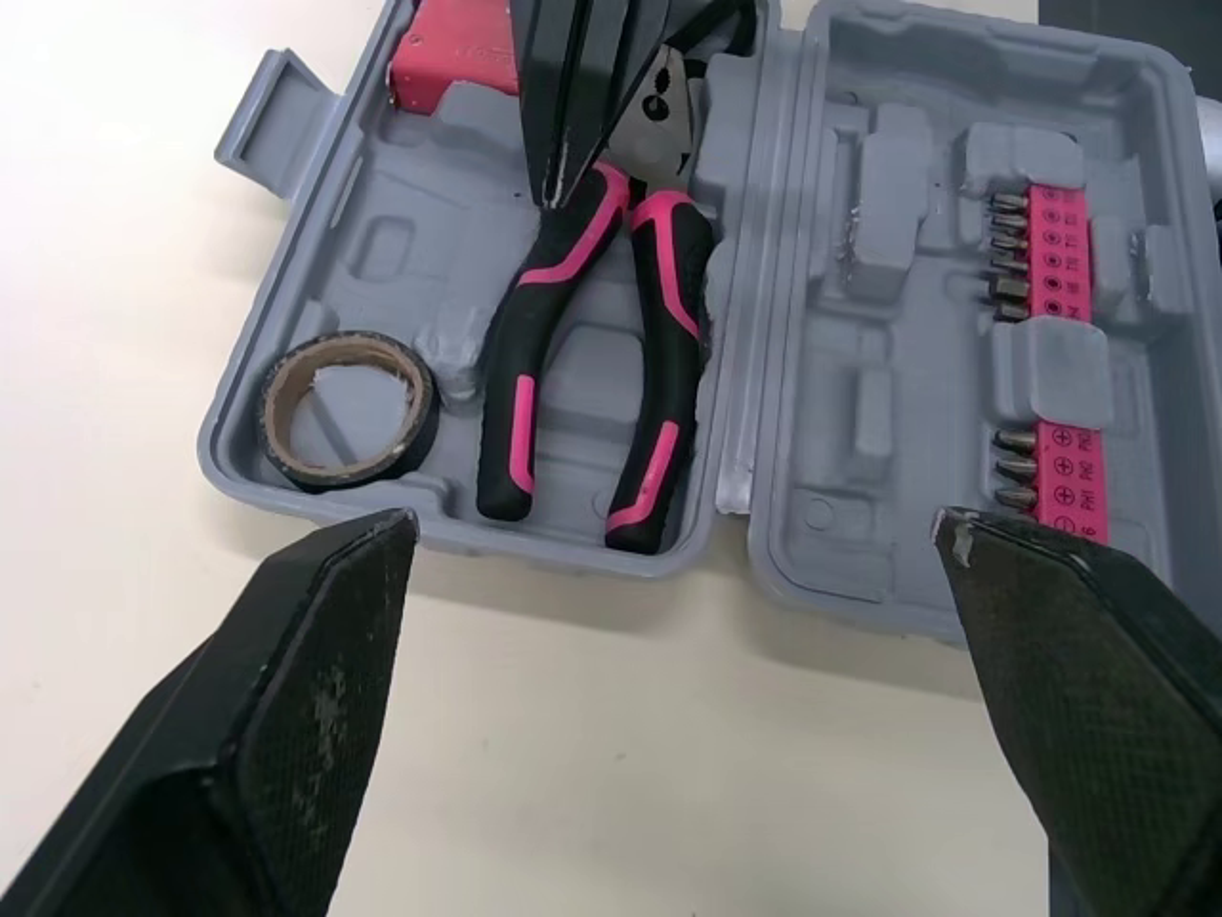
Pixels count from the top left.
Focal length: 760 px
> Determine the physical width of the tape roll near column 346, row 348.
About 4.2 centimetres.
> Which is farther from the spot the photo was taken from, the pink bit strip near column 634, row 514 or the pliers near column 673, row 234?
The pliers.
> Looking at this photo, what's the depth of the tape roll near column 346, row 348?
About 18.6 centimetres.
